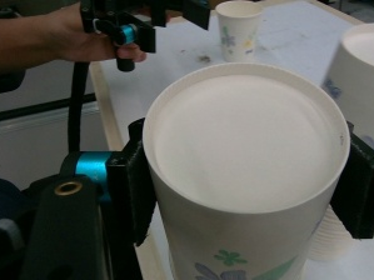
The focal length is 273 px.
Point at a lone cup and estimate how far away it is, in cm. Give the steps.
Position in the image: (236, 28)
Endpoints: (220, 31), (257, 31)
Apparent size = 257 - 220 = 37 px
Real size ≈ 5.6 cm
Distance = focal length · real size / apparent size = 273 · 5.6 / 37 = 41.3 cm
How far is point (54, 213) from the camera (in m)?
0.061
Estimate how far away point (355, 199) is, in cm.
8.3
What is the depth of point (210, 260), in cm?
8.7
